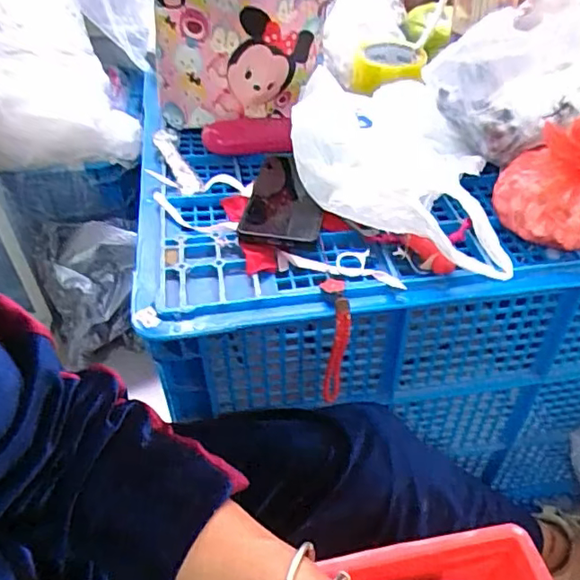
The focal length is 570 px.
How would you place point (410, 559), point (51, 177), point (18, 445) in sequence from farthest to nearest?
point (51, 177), point (410, 559), point (18, 445)

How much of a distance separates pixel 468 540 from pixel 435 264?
0.785 feet

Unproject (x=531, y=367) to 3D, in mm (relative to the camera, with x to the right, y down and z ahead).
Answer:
(266, 86, 610)

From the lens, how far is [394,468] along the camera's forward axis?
1.801ft

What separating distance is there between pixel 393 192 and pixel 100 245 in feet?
2.13

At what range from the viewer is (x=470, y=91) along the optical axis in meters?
0.58

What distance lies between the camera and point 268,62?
26.28 inches

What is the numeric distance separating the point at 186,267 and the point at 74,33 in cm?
69.1

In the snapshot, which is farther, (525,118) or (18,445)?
(525,118)

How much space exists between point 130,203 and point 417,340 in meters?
0.69

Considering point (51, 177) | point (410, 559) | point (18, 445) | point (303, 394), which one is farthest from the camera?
point (51, 177)

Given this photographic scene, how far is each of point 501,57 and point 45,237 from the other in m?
0.80

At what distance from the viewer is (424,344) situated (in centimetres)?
56.2

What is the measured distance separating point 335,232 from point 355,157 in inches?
3.24

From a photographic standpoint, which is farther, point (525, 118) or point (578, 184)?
point (525, 118)

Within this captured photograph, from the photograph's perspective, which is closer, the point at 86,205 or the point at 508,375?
the point at 508,375

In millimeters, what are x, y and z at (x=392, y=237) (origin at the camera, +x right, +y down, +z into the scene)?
(99, -49, 546)

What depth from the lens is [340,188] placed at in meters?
0.58

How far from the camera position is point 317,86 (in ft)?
2.04

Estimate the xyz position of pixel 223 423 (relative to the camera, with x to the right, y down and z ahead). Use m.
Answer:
(-0.066, 0.134, 0.564)

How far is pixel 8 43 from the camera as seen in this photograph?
0.88 meters

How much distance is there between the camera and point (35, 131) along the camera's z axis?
896 millimetres

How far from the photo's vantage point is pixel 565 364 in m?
0.61
